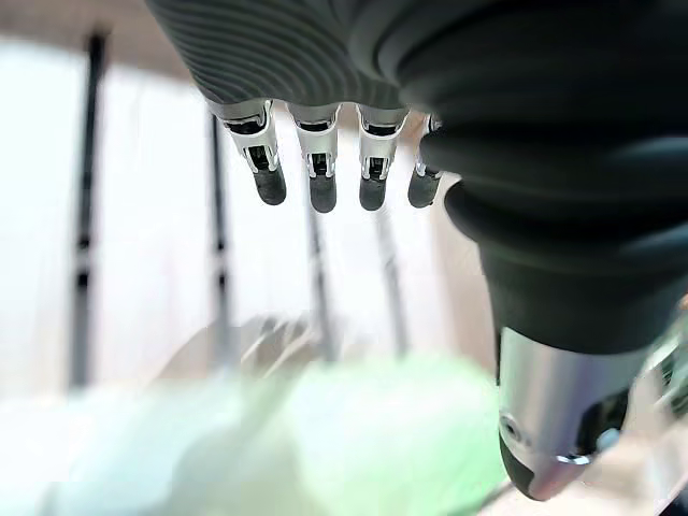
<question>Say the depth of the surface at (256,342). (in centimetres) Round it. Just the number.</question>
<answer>27</answer>
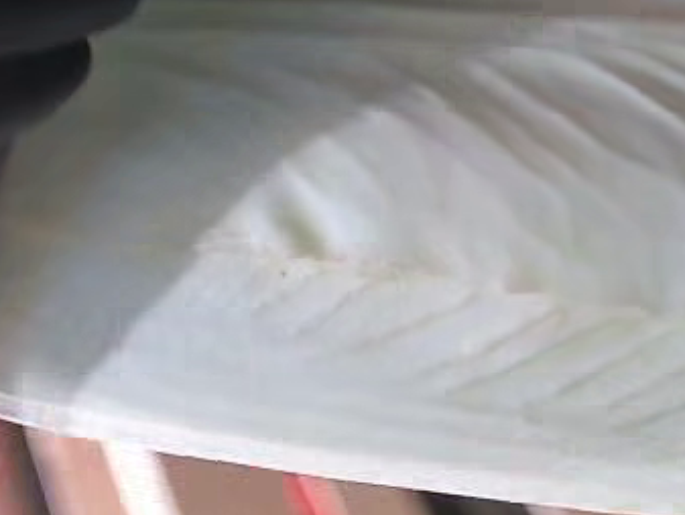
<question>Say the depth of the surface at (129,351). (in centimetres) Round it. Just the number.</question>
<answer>9</answer>
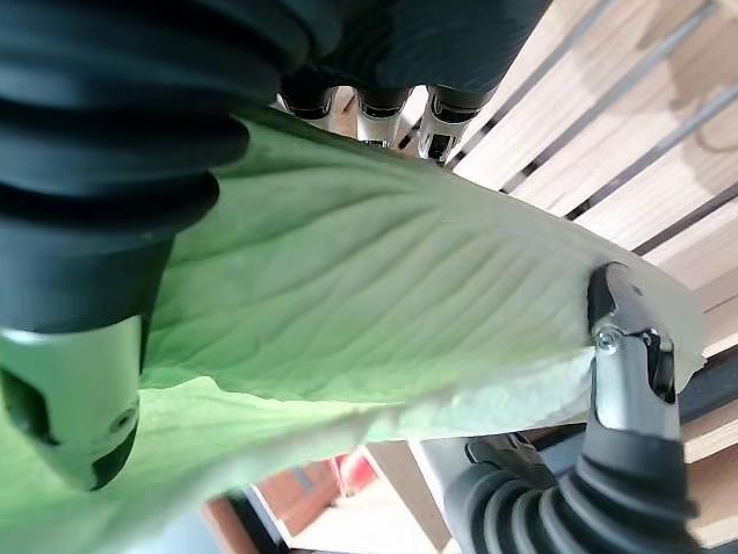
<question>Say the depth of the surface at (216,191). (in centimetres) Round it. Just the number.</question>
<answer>7</answer>
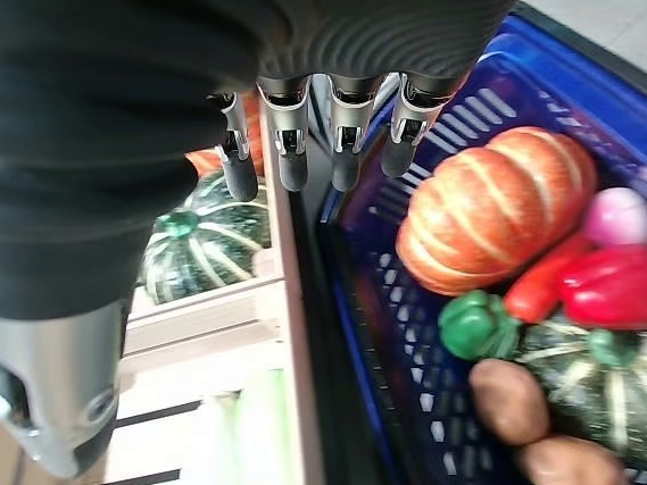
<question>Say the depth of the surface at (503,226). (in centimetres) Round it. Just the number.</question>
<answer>40</answer>
